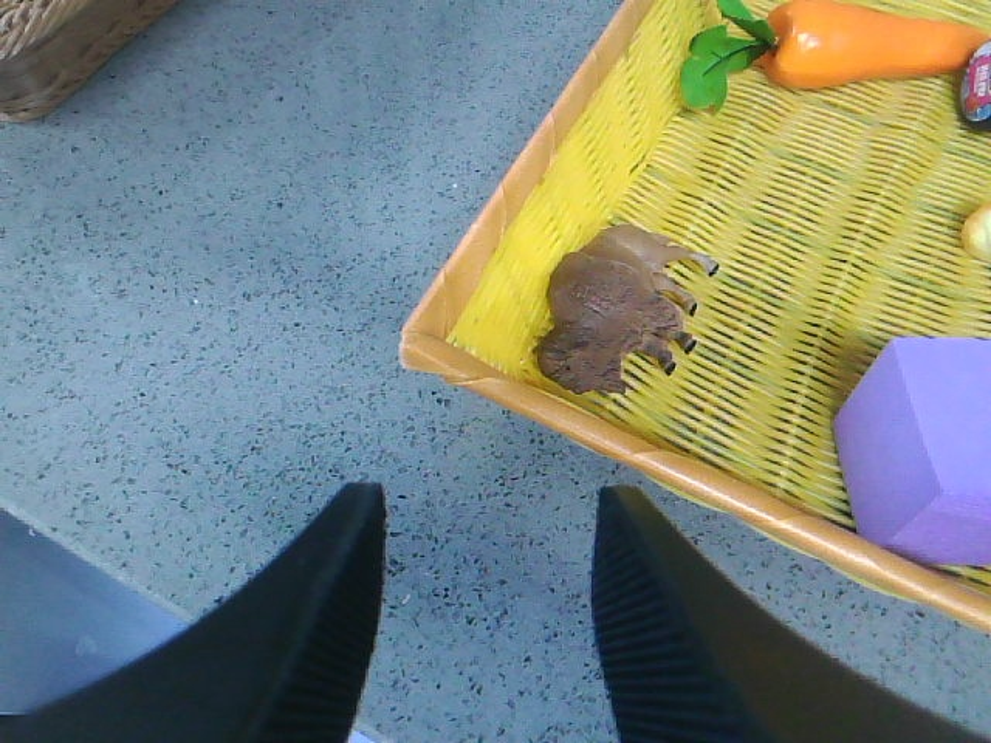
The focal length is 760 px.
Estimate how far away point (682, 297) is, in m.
0.324
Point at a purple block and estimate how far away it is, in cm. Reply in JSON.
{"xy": [914, 426], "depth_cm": 24.8}
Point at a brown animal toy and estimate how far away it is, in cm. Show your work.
Position in the image: (617, 305)
Opposite edges: (548, 292), (691, 336)
Span in the image = sqrt((691 - 548)^2 + (336 - 292)^2) = 150 px
True span ≈ 5.8 cm
Distance = focal length * true span / span in the image = 760 * 5.8 / 150 = 29.4 cm
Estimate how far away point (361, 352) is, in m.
0.324
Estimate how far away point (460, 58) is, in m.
0.413
